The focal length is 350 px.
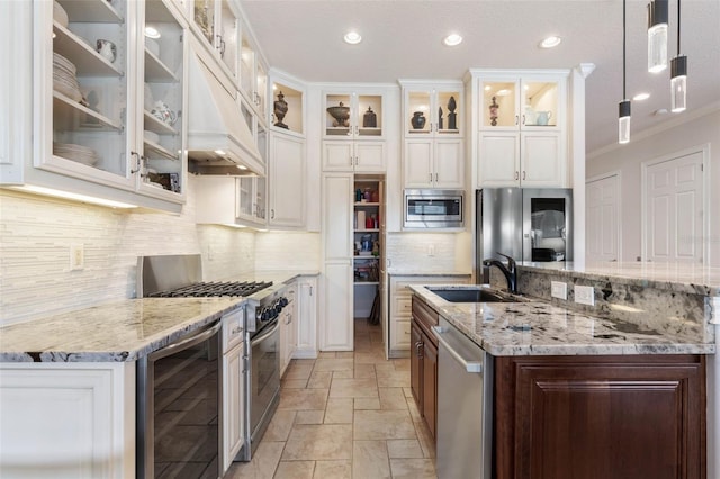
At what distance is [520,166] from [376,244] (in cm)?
234

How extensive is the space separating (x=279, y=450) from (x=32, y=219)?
5.59ft

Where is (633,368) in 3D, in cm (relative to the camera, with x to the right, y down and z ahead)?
(84, 39, 106)

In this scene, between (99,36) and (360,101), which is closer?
(99,36)

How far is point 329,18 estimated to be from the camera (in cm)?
267

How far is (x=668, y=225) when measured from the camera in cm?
492

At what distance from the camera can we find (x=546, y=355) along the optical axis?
1065mm

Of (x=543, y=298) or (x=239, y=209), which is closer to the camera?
(x=543, y=298)

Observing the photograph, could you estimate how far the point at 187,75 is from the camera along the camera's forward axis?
1824mm

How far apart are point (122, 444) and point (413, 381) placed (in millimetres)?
1882

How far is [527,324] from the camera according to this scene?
1.33m

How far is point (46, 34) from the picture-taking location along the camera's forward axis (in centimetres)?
102

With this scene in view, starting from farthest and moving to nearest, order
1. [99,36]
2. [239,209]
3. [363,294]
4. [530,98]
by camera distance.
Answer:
[363,294] → [530,98] → [239,209] → [99,36]

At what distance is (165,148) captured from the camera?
1.72 meters

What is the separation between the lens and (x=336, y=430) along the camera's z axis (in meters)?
2.29

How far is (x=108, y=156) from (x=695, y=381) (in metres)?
2.14

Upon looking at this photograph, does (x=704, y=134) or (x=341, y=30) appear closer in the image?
(x=341, y=30)

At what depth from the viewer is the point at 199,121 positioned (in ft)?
6.11

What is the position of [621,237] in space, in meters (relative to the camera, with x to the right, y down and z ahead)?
(4.35, -0.03, 5.80)

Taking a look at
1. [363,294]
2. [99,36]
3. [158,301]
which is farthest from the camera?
[363,294]

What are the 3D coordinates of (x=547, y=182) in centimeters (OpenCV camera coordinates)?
(191, -58, 356)

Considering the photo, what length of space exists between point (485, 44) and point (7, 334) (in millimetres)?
3549

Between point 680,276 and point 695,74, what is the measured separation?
359 cm
